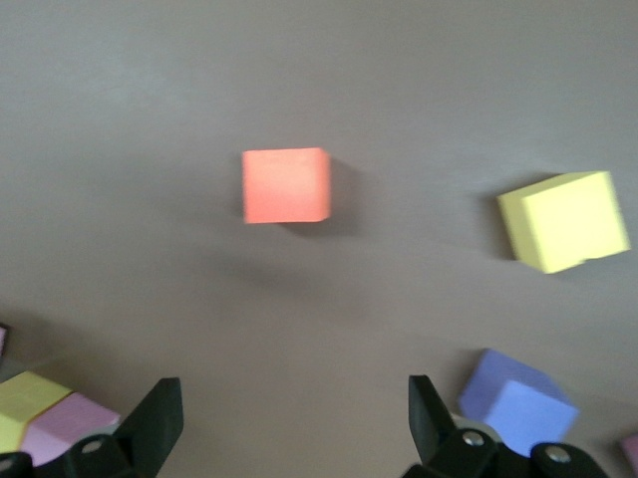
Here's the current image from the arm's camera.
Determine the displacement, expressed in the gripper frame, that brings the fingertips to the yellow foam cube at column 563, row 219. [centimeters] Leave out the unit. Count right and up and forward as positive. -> [19.3, 6.1, 12.7]
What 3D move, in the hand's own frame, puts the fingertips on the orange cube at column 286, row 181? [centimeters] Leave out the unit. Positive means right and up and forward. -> [-1.6, 8.9, 15.8]
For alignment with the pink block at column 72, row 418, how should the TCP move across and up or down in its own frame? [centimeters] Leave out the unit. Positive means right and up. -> [-24.9, -15.4]
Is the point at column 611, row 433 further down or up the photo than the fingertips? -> down
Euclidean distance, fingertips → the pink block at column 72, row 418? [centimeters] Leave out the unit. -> 36.8
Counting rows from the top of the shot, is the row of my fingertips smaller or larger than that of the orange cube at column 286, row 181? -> larger
